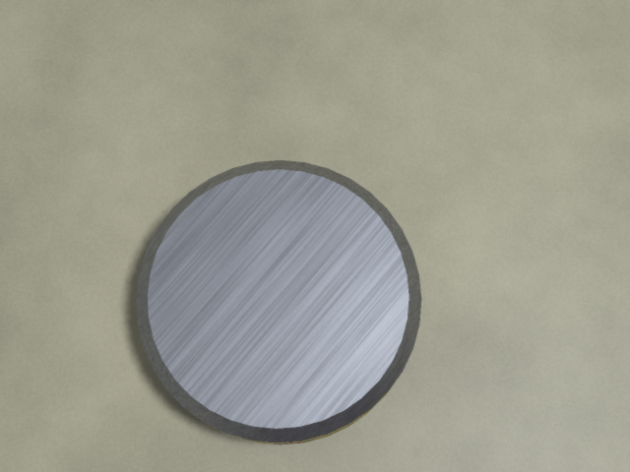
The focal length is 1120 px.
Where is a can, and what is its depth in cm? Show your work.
Position in the image: (279, 302)
Endpoints: (178, 402), (378, 201)
Size in pixels = √((378 - 178)² + (402 - 201)²) = 284 px
Physical size ≈ 8.4 cm
Depth = focal length × physical size / size in pixels = 1120 × 8.4 / 284 = 33.1 cm
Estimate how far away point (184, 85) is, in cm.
37.9
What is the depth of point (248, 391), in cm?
32.3
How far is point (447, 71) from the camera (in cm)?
37.9
